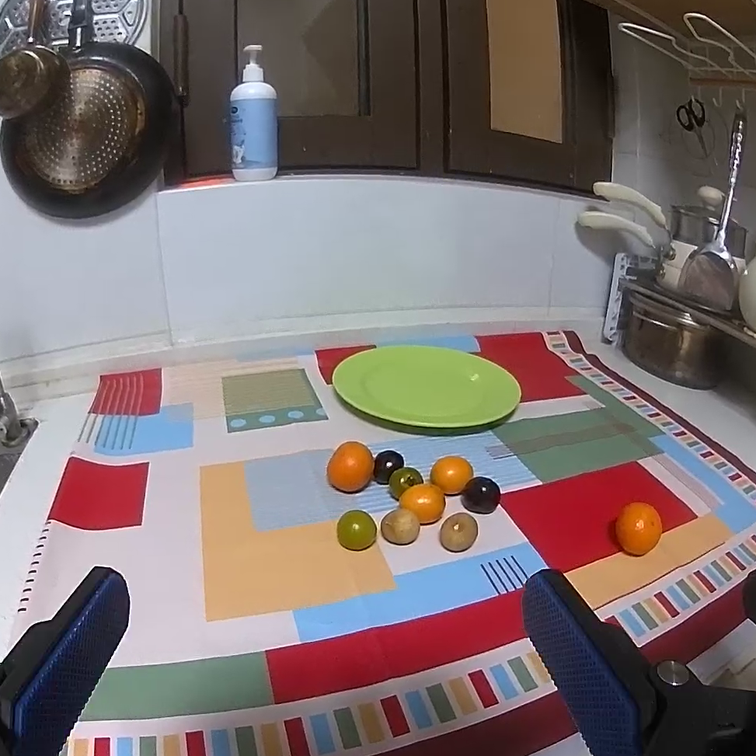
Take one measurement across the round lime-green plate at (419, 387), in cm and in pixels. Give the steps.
Physical size ≈ 21.8 cm
Edge pixels: (332, 382), (520, 392)
Size in the image = sqrt((520 - 332)^2 + (392 - 382)^2) = 188 px
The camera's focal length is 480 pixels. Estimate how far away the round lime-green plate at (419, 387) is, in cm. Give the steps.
Distance = focal length * physical size / size in the image = 480 * 21.8 / 188 = 55.7 cm
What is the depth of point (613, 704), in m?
0.061
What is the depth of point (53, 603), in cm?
27.4
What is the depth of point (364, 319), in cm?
64.5
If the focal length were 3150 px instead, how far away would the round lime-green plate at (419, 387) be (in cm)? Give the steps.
Distance = focal length * physical size / size in the image = 3150 * 21.8 / 188 = 365.3 cm
